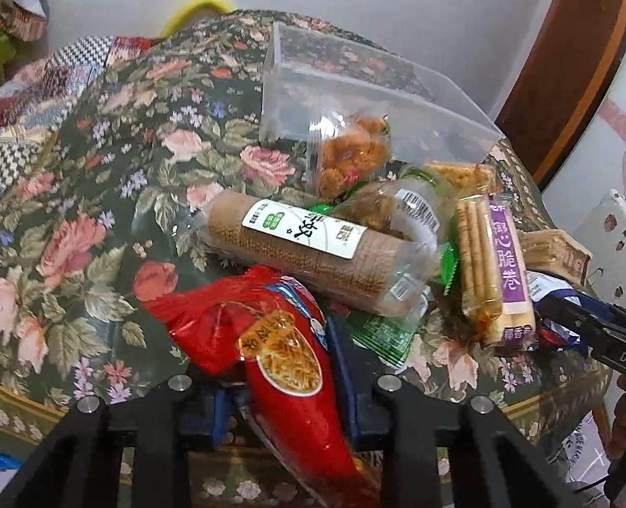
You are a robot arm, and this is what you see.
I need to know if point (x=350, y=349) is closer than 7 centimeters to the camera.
No
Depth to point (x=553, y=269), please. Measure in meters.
0.215 meters
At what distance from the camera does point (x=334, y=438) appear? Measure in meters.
0.074 meters
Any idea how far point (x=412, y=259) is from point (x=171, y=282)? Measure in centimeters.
13.0 centimeters
